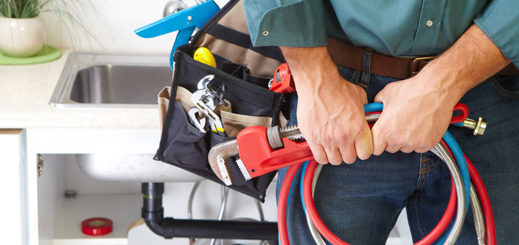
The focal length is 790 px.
> the brown leather belt at x=386, y=61 how wide
Measure in cm. Use a full sentence.
In reality, the brown leather belt at x=386, y=61 is 3 centimeters wide.
> width of the drain pipe at x=197, y=225 in cm? Use a full sentence.
The true width of the drain pipe at x=197, y=225 is 4 centimeters.
> Please, the length of the roll of red tape at x=96, y=226 in cm? Use a full sentence.
Taking its longest dimension, the roll of red tape at x=96, y=226 measures about 8 centimeters.
> Identify the one closer to the camera: the brown leather belt at x=386, y=61 or the drain pipe at x=197, y=225. Use a full sentence.
From the camera's viewpoint, the closer of the brown leather belt at x=386, y=61 and the drain pipe at x=197, y=225 is the brown leather belt.
